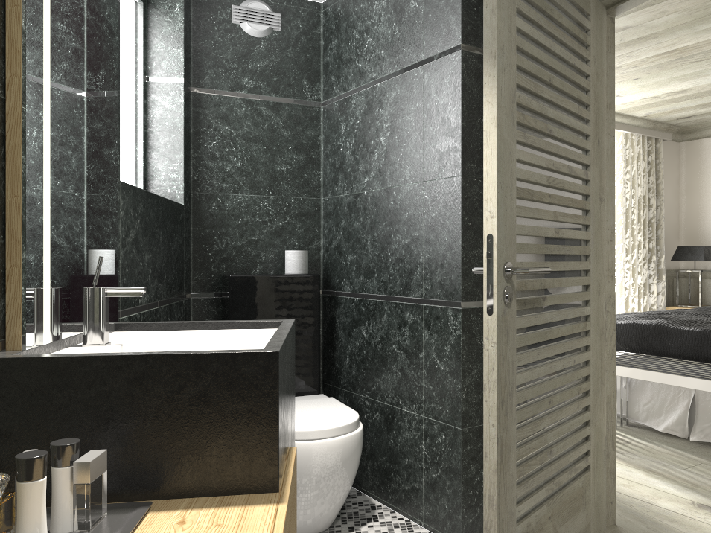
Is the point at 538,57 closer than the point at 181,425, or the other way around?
the point at 181,425

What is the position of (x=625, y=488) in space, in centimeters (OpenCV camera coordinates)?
(147, 122, 342)

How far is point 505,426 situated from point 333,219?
1.97m

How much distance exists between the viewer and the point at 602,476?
2872 millimetres

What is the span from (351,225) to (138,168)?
111cm

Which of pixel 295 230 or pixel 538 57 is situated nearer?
pixel 538 57

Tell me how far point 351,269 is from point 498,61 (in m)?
1.77

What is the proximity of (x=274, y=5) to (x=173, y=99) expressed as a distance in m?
0.86

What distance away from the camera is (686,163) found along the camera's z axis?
736cm

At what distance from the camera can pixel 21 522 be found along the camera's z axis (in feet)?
4.18

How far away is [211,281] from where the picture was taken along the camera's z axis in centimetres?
374

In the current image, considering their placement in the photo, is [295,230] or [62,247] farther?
[295,230]

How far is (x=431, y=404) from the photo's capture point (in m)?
2.99

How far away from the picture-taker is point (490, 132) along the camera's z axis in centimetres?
210

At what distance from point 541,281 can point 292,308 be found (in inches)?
65.6

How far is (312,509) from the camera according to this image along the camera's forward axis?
2.93 metres

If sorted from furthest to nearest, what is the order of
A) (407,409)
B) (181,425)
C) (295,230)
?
(295,230) → (407,409) → (181,425)

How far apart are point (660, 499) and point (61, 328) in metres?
2.94

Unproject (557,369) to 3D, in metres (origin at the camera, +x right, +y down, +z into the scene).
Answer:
(0.79, 0.40, 2.47)

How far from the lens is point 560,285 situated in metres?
2.49

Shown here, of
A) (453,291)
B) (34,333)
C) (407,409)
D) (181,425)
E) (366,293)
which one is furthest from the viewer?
(366,293)

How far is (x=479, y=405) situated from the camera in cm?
285

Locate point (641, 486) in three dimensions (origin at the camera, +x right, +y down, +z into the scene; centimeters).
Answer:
(158, 123, 345)
